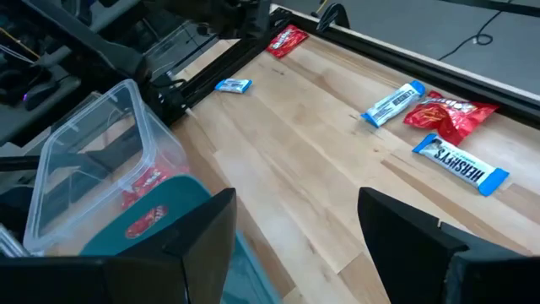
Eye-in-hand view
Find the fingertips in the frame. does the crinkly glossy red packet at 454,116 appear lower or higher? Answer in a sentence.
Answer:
In the frame, the crinkly glossy red packet at 454,116 appears higher than the fingertips.
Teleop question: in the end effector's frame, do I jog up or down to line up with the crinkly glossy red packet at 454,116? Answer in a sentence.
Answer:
It's down in the gripper's frame.
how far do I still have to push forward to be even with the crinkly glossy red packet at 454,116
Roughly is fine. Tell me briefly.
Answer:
About 23 cm along the axis.
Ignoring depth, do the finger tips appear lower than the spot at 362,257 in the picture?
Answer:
No.
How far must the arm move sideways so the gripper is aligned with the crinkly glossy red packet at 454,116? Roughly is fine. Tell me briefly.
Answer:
Best guess: 21 cm right.
